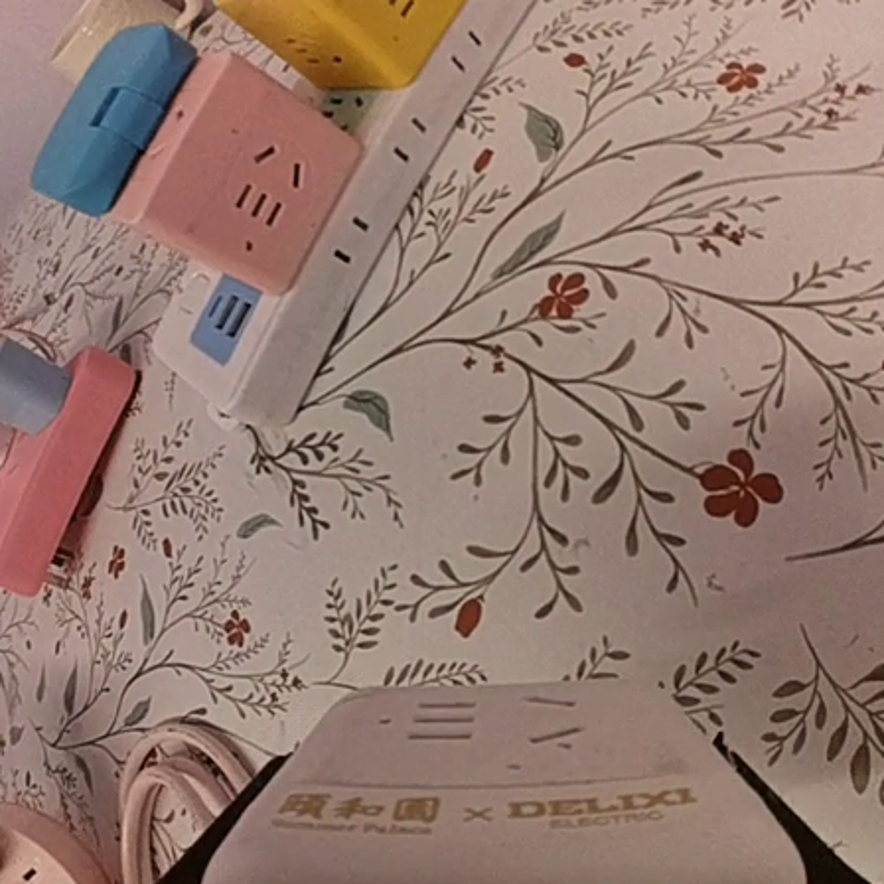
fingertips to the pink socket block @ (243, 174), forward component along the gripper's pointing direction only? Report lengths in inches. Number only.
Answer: 5.3
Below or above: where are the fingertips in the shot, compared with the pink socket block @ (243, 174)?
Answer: below
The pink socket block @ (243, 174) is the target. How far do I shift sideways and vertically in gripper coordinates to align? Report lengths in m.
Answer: 0.076 to the left; 0.084 up
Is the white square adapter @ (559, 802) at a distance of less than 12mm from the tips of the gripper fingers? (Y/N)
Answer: N
